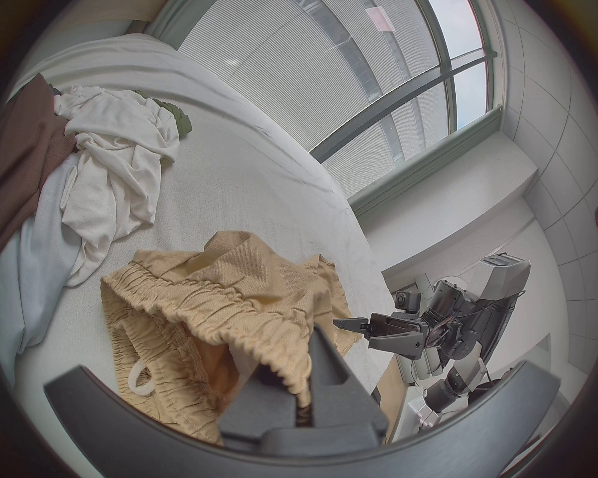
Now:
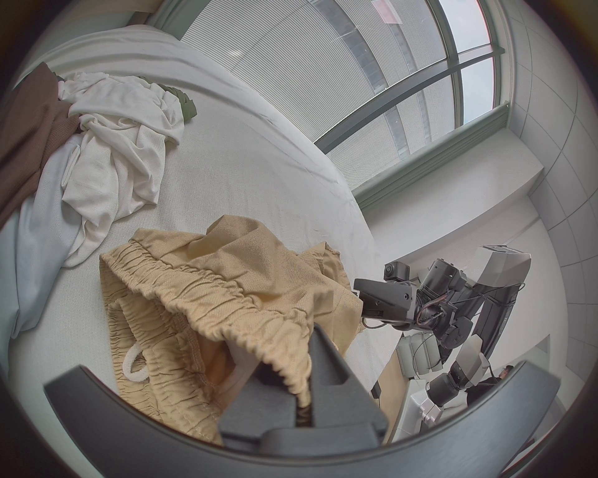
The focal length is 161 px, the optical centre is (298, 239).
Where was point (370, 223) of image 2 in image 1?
[366, 231]
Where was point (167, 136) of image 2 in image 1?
[162, 155]
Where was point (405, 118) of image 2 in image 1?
[399, 125]
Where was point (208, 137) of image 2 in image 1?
[203, 152]
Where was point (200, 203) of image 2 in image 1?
[196, 220]
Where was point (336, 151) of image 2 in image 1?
[331, 159]
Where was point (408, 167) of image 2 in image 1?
[403, 174]
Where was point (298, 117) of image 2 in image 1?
[294, 127]
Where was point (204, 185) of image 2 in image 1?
[199, 203]
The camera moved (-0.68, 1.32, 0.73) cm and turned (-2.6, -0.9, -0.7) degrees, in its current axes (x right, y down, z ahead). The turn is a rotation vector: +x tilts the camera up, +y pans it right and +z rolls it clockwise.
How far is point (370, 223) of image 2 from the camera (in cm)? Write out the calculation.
In image 1: (366, 231)
Lens distortion: small
With the camera's turn undone = (366, 231) rotated by (2.6, 0.9, 0.7) degrees = (369, 224)
Disparity in x = 369 - 370 = -1 px, too small to triangulate
Depth by eye ≈ 200.5 cm
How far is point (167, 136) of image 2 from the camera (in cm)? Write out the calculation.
In image 1: (162, 155)
Lens distortion: too large to triangulate
Depth by eye ≈ 16.2 cm
